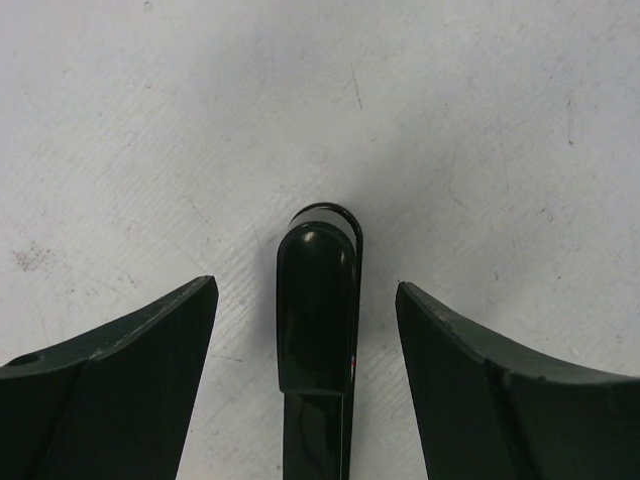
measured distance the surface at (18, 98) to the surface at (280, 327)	0.182 m
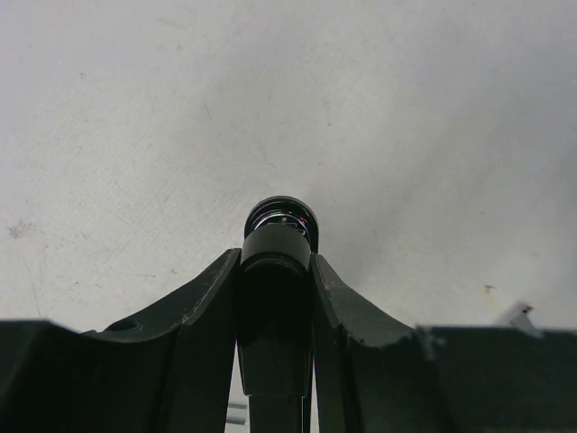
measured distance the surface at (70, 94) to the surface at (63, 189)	0.081 m
